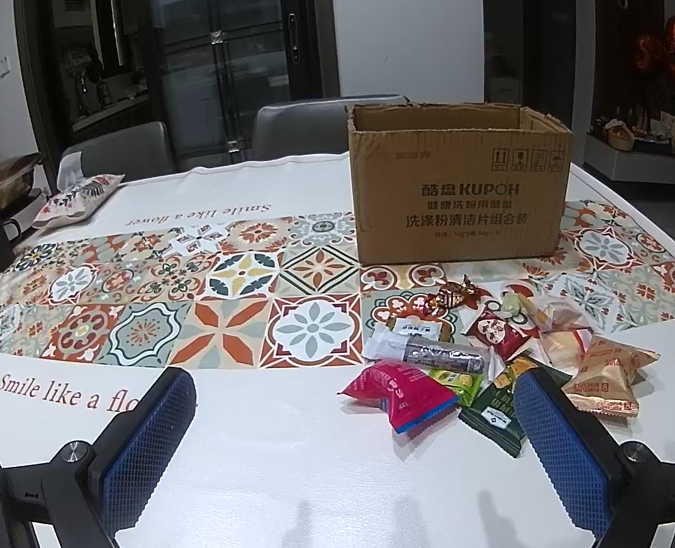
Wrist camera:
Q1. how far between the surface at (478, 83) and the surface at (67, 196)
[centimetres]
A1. 148.1

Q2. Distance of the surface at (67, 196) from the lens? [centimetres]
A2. 63.8

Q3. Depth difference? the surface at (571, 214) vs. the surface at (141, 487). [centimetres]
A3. 41.7

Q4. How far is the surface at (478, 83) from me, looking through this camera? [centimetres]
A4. 137.1

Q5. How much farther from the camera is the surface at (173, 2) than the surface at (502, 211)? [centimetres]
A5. 88.3

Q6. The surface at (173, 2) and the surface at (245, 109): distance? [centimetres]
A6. 62.1

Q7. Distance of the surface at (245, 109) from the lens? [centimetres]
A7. 156.5

